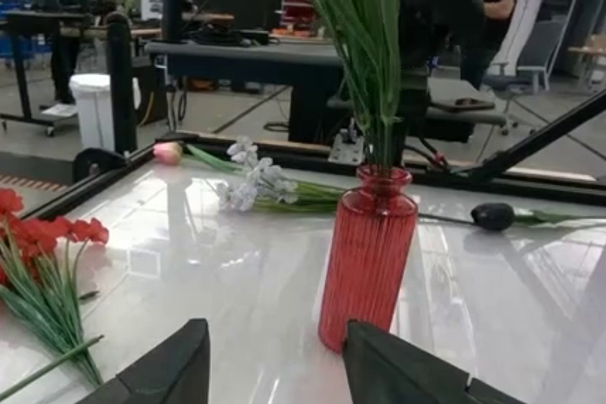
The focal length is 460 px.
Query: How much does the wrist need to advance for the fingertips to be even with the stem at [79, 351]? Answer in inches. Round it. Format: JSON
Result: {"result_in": 7}
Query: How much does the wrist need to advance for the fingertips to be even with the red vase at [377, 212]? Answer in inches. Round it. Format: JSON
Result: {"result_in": 8}
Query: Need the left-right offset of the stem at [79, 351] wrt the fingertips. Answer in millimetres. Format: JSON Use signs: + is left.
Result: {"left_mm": 121}
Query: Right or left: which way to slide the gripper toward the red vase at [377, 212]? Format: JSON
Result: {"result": "right"}
